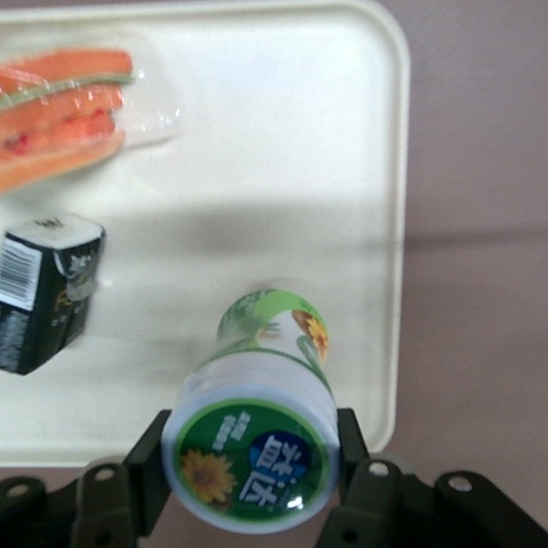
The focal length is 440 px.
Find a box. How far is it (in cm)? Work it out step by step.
Location: (40, 292)
Opposite edges: (28, 374), (57, 218)
Span in pixels = √((57 − 28)² + (374 − 218)²) = 159 px
Actual span ≈ 8.1 cm
Distance = focal length × actual span ÷ span in pixels = 440 × 8.1 ÷ 159 = 22.4 cm
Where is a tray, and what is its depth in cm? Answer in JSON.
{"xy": [293, 138], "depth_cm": 23.3}
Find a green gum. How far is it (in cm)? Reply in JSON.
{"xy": [255, 449], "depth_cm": 12.8}
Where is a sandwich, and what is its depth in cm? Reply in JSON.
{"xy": [19, 123], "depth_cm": 17.4}
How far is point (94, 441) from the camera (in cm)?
29.3
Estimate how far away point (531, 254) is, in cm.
24.8
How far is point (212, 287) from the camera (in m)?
0.259
